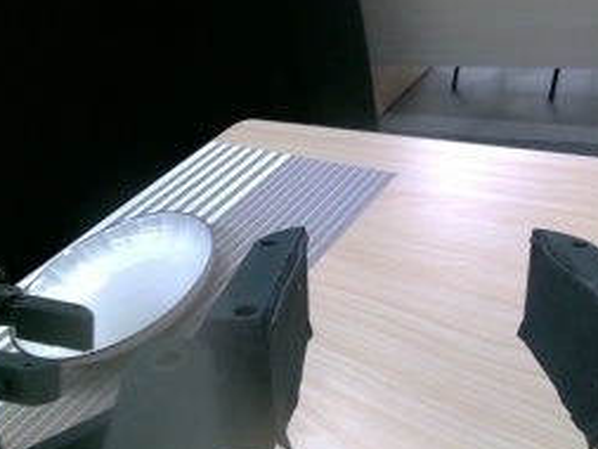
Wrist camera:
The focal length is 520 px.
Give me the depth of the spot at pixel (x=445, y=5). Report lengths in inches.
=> 61.6 in
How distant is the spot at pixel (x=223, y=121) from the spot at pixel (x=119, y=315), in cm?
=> 128.5 cm
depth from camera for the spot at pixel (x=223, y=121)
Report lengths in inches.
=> 66.6 in
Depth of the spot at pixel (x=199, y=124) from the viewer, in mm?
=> 1612 mm
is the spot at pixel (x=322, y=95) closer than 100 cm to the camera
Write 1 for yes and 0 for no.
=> 0
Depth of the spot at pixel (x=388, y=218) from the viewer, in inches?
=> 18.4 in
